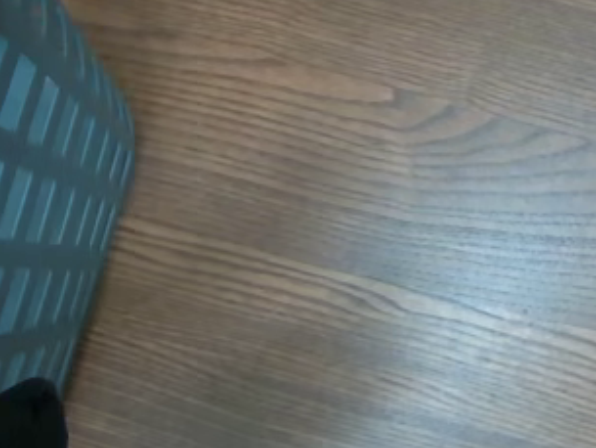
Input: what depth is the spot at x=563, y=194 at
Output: 38.6 cm
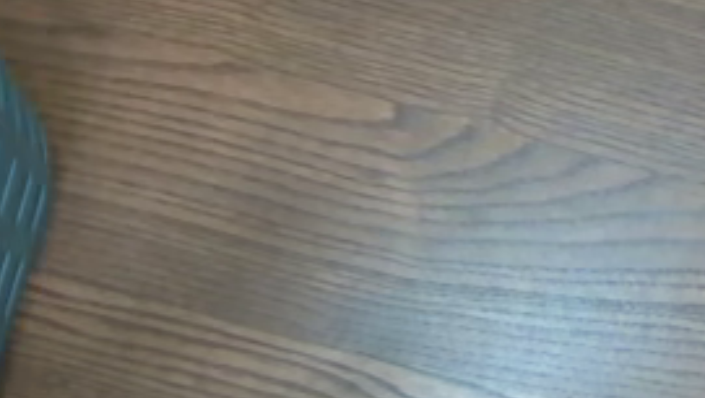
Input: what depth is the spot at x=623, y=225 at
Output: 40.3 cm
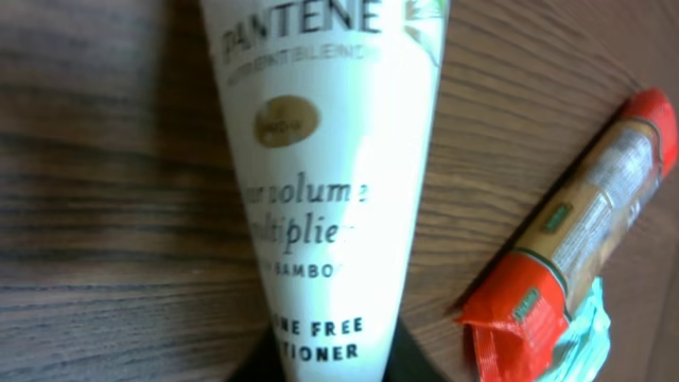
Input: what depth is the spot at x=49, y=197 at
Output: 9.2 cm
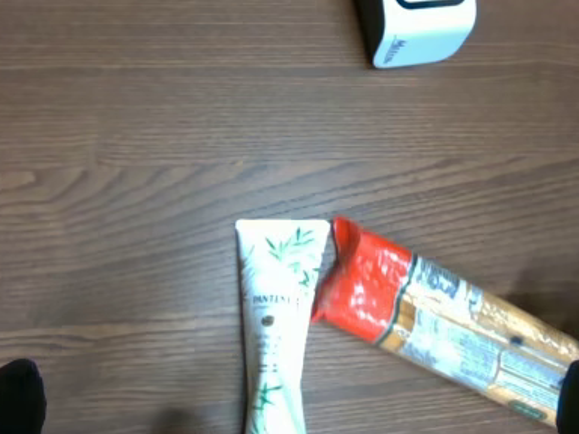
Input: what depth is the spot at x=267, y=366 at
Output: 36.6 cm
